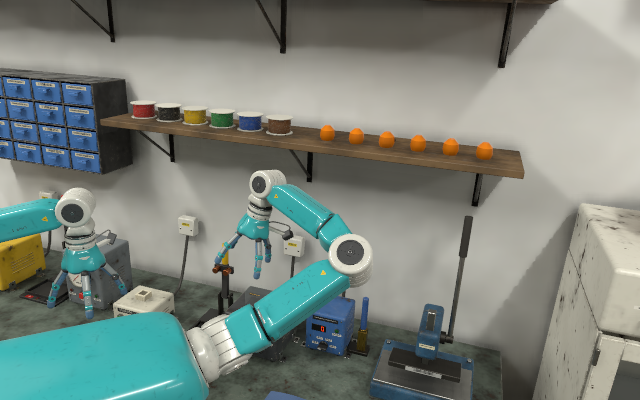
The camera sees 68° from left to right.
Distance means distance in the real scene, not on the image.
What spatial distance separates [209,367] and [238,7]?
1.141m

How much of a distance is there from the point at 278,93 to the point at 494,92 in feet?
2.221

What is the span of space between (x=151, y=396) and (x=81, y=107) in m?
1.335

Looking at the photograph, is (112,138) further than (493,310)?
Yes

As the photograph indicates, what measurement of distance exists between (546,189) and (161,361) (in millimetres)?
1158

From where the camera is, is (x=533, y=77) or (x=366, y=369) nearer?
(x=533, y=77)

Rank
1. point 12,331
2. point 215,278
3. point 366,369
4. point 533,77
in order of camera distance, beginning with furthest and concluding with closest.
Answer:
point 215,278, point 12,331, point 366,369, point 533,77

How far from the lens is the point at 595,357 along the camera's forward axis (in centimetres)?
102.1

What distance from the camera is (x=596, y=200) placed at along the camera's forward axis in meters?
1.381

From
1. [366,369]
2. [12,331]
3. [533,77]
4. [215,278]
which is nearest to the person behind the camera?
[533,77]

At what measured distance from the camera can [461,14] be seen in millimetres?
1344

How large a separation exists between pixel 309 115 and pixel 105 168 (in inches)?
30.51

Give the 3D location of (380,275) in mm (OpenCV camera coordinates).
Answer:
(212, 265, 1680)

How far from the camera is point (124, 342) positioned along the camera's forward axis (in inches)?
33.20

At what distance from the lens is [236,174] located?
174.2 cm

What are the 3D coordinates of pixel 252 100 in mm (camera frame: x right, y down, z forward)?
(-230, -339, 1631)

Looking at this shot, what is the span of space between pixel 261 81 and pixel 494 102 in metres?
0.741

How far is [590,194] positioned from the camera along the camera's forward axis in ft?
4.530

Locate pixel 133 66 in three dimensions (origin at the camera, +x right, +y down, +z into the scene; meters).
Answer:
(-0.678, -0.486, 1.742)

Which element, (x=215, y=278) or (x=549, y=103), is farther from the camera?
(x=215, y=278)

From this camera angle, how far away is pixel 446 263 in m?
1.588

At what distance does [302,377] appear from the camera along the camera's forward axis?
1444 millimetres

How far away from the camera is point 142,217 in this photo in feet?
6.392
